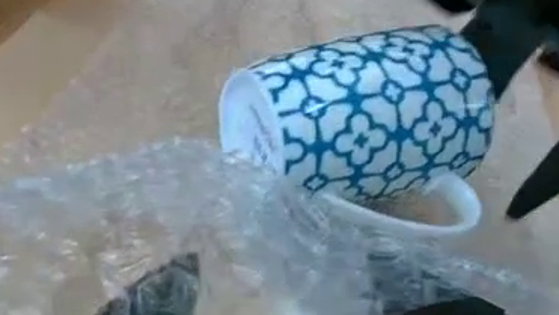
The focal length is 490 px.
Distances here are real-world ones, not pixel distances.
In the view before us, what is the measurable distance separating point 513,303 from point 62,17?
302 mm

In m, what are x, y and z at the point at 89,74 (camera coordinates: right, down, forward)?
(-0.104, -0.045, 0.262)

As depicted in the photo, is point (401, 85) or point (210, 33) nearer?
point (401, 85)

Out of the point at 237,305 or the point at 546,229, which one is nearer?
the point at 237,305

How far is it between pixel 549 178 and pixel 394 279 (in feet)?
0.68

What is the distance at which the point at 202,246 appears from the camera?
22.3 cm

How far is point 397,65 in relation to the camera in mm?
229

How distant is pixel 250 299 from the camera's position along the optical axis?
216 millimetres

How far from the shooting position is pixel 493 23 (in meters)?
0.26

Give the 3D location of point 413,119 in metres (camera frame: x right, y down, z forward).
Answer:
(0.060, -0.017, 0.228)

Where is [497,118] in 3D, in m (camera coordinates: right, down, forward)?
(0.162, -0.028, 0.381)

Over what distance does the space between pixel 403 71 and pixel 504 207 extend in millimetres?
142

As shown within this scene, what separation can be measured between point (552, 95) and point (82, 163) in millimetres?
386

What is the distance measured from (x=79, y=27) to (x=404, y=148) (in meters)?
0.20

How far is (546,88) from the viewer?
437 mm

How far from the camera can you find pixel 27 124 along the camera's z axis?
0.747 feet

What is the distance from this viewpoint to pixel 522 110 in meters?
0.40

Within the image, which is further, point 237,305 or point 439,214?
point 439,214

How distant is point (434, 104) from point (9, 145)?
0.20 m

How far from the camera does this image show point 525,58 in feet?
0.85

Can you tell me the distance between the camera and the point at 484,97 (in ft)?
0.77
